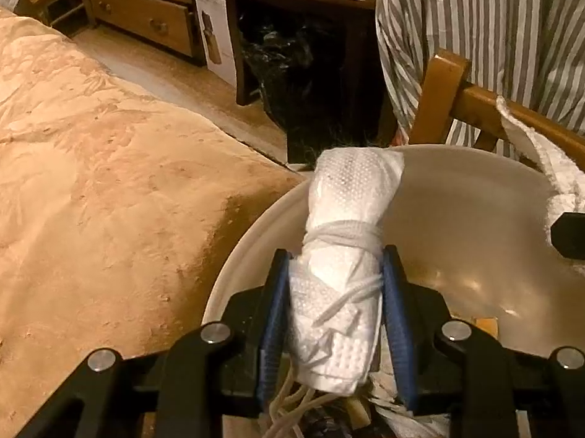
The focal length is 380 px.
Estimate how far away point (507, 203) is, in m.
0.26
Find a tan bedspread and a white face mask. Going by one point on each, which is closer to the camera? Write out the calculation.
Tan bedspread: at (84, 209), depth ≈ 22.2 cm
White face mask: at (335, 281), depth ≈ 10.2 cm
Comparison: 10.2 < 22.2
Closer to the camera: white face mask
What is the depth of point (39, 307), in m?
0.17
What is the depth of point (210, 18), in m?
1.06
